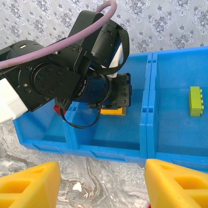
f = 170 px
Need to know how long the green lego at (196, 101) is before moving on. ~71mm
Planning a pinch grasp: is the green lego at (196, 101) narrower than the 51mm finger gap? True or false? True
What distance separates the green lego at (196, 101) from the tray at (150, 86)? ~122mm
